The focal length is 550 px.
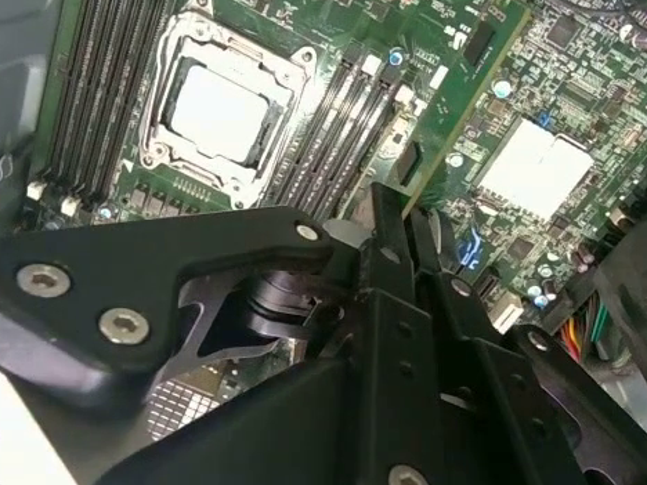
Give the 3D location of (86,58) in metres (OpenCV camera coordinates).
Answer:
(-0.122, -0.095, 0.288)

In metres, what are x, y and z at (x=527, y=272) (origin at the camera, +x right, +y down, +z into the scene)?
(0.121, 0.018, 0.317)

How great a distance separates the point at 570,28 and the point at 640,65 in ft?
0.13

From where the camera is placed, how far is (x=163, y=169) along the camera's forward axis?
1.034ft

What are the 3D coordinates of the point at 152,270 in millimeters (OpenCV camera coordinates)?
(-26, 4, 84)

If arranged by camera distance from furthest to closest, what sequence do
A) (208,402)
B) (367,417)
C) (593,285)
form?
(208,402) → (593,285) → (367,417)

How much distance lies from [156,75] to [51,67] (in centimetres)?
5.9

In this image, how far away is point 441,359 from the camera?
0.11 meters

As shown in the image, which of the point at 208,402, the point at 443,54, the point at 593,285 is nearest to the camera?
the point at 443,54

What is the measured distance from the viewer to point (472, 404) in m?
0.09

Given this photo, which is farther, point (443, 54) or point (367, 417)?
point (443, 54)

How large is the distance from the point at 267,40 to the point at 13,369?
0.23m

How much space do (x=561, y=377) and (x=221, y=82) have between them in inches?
8.87

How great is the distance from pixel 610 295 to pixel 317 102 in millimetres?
177

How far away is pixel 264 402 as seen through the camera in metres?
0.07

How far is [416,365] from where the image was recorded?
85 millimetres

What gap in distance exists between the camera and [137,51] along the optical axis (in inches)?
11.04

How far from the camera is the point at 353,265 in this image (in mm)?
122

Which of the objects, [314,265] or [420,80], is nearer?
[314,265]

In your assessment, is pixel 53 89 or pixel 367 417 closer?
pixel 367 417

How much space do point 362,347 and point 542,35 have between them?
0.23 m

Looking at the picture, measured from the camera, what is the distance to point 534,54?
258 millimetres

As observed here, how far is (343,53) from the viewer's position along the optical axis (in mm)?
270
